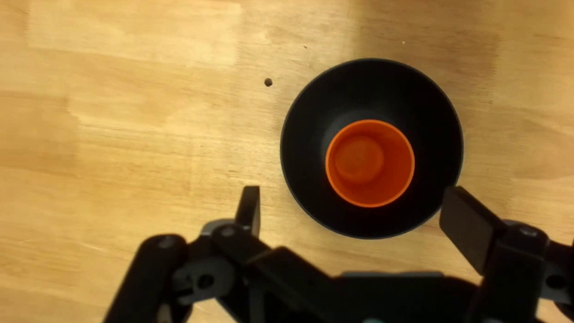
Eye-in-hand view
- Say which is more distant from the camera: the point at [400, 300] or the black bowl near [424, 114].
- The black bowl near [424, 114].
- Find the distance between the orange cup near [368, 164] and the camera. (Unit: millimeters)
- 386 mm.
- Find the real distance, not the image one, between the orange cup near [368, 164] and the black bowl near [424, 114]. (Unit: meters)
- 0.08 m.
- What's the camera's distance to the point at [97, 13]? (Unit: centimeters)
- 43 cm.
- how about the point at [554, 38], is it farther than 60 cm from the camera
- No.
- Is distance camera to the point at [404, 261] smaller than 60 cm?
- Yes.
